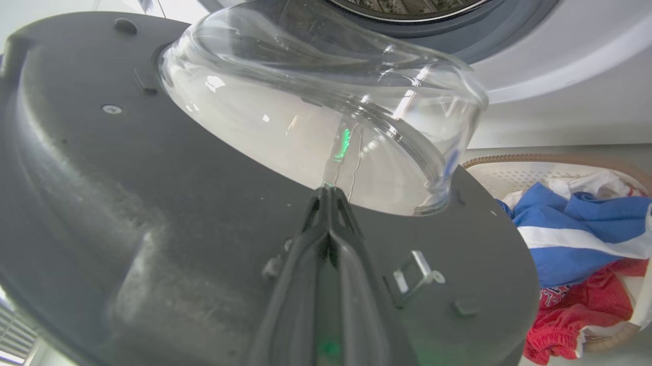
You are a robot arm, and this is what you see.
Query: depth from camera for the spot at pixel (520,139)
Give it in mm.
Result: 455 mm
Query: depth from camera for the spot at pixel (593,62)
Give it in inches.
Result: 9.6 in
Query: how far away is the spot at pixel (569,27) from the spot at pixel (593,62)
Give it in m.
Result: 0.052 m
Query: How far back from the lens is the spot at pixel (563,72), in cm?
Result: 27.7 cm
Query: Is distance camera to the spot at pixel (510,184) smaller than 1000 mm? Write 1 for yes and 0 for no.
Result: 1
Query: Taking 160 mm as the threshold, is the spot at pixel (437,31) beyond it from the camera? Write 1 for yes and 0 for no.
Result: 1
